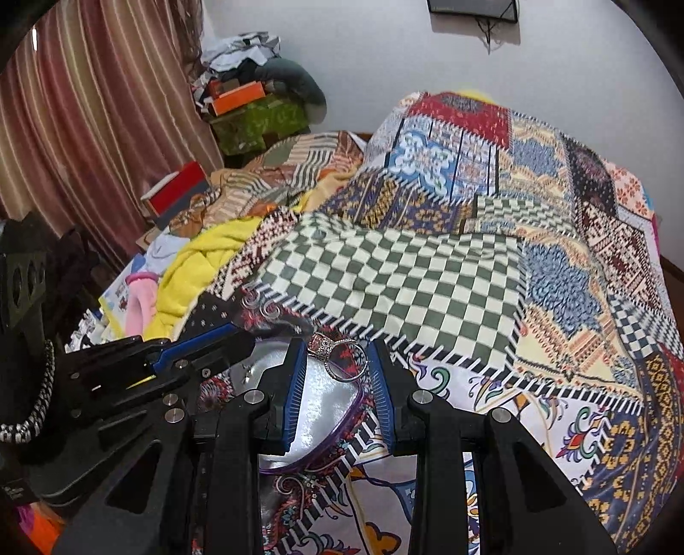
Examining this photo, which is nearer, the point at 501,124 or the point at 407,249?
the point at 407,249

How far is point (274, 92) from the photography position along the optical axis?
1.151m

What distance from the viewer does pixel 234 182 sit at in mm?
776

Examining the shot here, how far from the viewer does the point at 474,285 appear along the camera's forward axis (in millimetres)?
199

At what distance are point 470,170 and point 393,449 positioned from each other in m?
0.504

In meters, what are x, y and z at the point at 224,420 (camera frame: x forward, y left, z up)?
(0.064, 0.032, -0.040)

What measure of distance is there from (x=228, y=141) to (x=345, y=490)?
5.594ft

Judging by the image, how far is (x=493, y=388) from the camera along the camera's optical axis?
0.146m

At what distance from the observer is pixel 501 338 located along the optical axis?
16.8 cm

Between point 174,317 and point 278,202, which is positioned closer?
point 174,317

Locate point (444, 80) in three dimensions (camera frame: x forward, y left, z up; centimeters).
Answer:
(91.8, -54.0, 98.1)

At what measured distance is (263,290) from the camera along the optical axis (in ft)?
0.825

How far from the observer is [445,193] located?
409mm

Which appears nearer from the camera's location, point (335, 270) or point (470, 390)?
point (470, 390)

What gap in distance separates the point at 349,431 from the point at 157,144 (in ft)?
5.804

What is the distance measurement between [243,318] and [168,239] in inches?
22.38

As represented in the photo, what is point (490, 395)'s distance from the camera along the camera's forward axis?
0.144m

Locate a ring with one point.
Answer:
[342,357]
